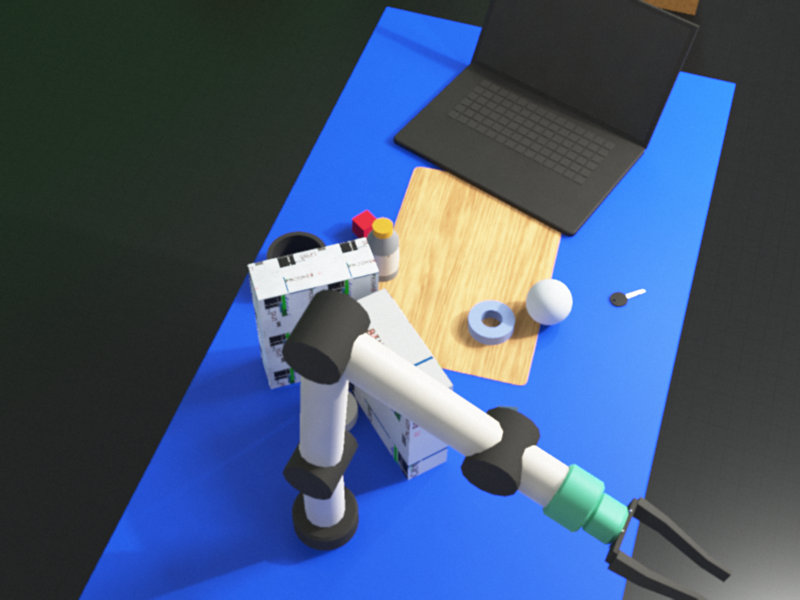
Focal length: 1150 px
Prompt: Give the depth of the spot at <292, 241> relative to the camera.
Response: 1.74 m

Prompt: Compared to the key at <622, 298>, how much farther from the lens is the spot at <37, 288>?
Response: 1.16 m

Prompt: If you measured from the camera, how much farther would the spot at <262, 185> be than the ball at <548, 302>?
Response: 1.45 m

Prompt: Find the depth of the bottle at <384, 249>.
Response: 1.68 m

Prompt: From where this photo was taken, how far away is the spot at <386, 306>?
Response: 1.47 m

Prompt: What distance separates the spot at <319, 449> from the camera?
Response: 1.30 m

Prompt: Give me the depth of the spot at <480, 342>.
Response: 1.67 m

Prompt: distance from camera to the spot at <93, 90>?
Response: 3.31 m

